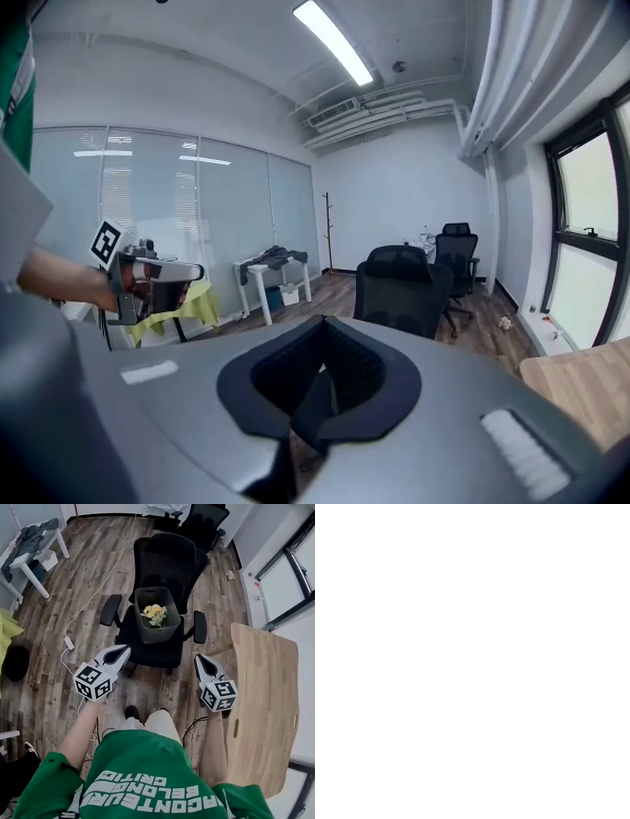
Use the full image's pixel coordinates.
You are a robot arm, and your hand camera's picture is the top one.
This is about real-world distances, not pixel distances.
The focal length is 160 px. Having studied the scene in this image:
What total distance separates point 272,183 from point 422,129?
265.1cm

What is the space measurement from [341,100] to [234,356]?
3439 millimetres

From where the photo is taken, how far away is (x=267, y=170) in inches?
93.33

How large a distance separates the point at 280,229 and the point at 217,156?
4.636 ft

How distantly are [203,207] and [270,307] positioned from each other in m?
1.569

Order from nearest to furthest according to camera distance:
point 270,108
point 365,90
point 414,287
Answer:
point 414,287, point 365,90, point 270,108

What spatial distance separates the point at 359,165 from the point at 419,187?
3.927 feet

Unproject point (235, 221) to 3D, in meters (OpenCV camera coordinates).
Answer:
(-1.053, -0.399, 2.065)

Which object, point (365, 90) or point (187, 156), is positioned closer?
point (187, 156)

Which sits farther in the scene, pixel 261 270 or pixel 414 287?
pixel 261 270

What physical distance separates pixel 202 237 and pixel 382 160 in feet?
9.793

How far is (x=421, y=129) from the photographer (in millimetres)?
1951

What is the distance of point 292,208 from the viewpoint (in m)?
2.820

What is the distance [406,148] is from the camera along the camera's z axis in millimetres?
2194

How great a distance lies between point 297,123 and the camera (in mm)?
2699

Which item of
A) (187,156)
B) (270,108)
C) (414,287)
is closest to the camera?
(414,287)

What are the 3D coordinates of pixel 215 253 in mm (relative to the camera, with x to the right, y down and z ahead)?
(-1226, 39, 1885)

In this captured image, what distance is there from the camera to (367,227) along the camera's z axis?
2.870m

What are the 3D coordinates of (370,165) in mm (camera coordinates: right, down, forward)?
(988, -1553, 2643)

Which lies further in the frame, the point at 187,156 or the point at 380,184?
the point at 380,184

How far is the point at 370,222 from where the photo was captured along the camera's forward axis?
9.285 ft

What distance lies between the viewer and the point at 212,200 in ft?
5.913

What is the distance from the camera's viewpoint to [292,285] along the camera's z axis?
2.609 meters
